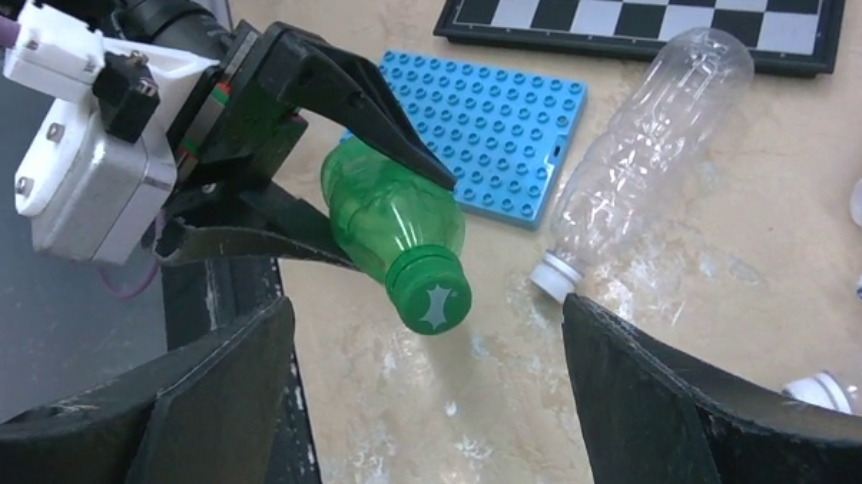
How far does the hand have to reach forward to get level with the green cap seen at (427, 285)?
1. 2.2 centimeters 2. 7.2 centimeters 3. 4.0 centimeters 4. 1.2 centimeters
3

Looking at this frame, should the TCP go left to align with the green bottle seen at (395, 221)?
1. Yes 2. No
1

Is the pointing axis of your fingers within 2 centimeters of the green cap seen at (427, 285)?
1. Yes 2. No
2

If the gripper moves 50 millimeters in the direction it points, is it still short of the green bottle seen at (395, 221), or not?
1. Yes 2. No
1

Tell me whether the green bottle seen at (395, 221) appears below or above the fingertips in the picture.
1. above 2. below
1

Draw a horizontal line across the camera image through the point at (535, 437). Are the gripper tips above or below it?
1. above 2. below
1

